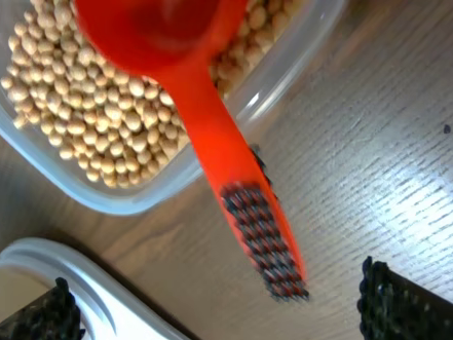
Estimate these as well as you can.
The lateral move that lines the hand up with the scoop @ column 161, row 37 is 1.7 centimetres to the left.
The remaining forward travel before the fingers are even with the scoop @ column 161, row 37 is 5.9 centimetres.
